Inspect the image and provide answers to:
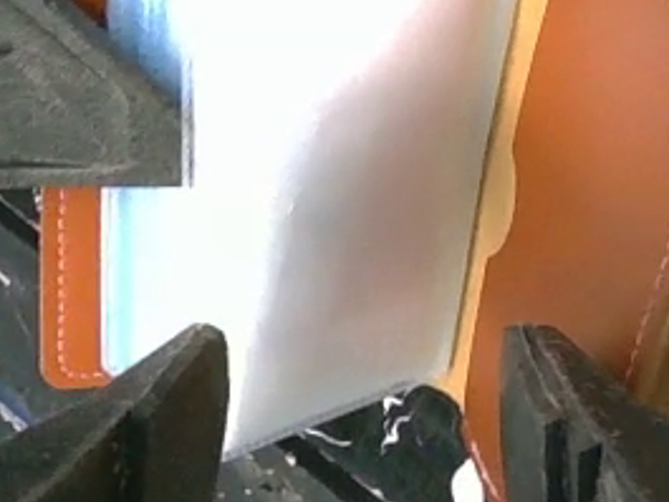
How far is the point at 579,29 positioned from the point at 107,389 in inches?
3.59

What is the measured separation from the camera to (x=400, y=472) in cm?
23.8

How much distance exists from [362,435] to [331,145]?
10.4 cm

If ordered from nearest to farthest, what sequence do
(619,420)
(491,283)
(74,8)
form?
1. (619,420)
2. (74,8)
3. (491,283)

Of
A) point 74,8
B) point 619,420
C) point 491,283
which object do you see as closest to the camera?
point 619,420

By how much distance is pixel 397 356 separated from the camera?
18.3cm

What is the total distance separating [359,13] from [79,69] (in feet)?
0.14

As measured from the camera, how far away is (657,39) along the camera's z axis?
0.464 feet

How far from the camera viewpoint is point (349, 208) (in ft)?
0.54

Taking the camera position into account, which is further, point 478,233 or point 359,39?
point 478,233

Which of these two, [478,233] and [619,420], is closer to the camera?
[619,420]

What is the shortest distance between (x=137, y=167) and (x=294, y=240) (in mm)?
27

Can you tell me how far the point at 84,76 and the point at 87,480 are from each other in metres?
0.08

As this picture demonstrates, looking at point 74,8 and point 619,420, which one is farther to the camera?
point 74,8

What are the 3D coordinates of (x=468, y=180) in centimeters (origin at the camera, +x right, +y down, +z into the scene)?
(2.4, -1.2, 17.4)

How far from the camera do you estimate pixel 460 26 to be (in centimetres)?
16.0

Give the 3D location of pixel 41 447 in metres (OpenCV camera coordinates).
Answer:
(-0.027, 0.018, 0.095)

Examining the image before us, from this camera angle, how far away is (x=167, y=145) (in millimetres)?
154

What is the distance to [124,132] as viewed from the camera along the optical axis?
0.15 m

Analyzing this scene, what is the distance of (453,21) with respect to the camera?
15.9 centimetres

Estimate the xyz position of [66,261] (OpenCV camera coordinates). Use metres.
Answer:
(-0.046, 0.002, 0.175)

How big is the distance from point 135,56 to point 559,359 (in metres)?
0.08

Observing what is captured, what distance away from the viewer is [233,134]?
0.15m
